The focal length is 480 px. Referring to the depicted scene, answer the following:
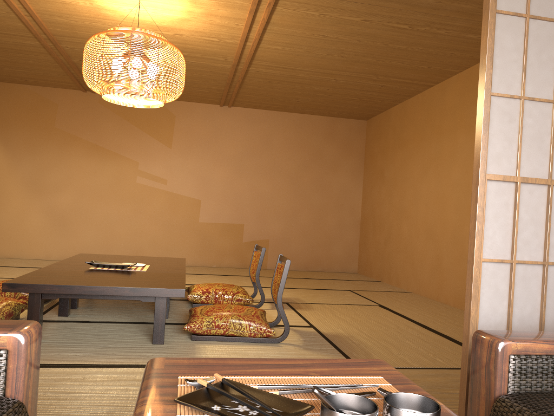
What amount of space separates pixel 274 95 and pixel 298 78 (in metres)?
0.88

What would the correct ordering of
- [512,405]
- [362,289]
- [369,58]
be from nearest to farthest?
[512,405]
[369,58]
[362,289]

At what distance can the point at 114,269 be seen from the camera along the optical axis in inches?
139

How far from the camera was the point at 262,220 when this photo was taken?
7.55 meters

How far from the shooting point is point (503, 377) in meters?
1.24

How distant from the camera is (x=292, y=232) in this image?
25.1 ft

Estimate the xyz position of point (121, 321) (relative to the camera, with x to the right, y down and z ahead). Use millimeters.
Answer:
(-1115, 744, 3439)

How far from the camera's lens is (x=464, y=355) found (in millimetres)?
1703

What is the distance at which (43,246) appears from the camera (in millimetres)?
6958

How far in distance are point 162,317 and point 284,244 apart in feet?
15.7

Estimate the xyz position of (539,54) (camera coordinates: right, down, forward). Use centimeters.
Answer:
(168, -104, 307)

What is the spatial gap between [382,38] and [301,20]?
31.7 inches

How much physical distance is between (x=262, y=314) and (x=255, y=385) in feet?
8.35

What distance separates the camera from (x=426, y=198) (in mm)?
5745

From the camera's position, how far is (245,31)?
435cm

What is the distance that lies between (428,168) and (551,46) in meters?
2.64

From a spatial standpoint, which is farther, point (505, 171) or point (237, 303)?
point (237, 303)

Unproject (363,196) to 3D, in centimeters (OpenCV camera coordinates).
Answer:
(140, -35, 780)

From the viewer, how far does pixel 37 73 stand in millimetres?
6284

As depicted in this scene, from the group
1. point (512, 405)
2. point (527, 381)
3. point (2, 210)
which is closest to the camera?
point (512, 405)

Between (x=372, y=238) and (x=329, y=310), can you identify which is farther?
(x=372, y=238)

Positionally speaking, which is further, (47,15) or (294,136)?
(294,136)

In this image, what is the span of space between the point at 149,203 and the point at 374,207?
341 cm
